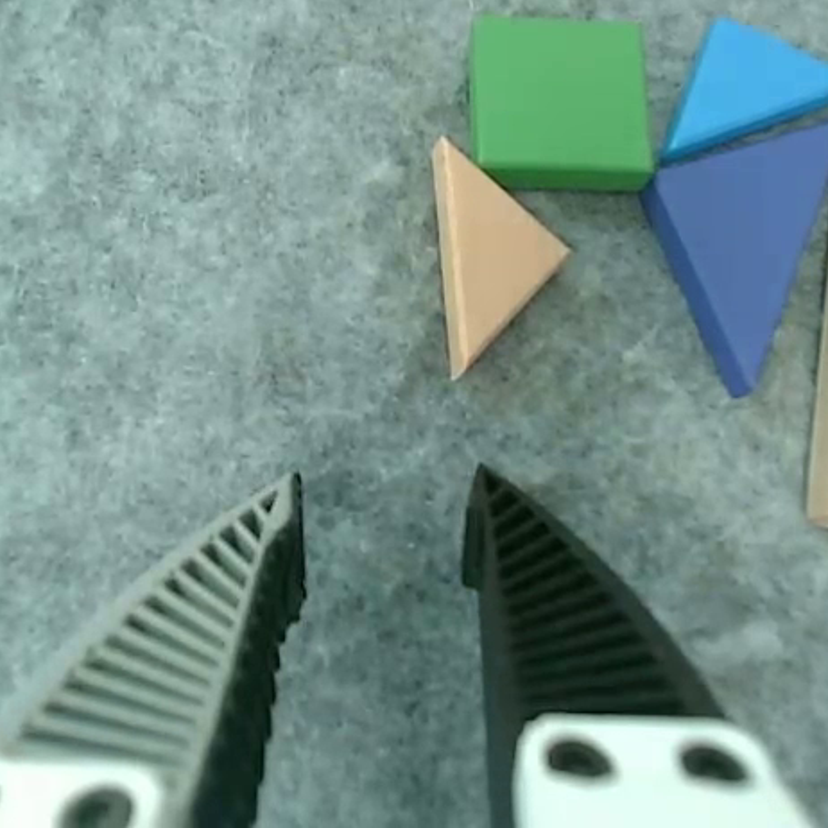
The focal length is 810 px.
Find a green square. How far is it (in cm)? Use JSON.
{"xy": [560, 112], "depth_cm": 16.1}
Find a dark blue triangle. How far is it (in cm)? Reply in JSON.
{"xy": [730, 214], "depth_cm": 16.2}
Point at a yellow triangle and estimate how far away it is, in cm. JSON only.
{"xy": [499, 255], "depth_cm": 15.3}
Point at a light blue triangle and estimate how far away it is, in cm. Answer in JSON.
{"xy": [755, 83], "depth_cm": 16.8}
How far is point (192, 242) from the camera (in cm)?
15.8
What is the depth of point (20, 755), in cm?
7.7
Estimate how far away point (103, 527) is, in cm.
14.3
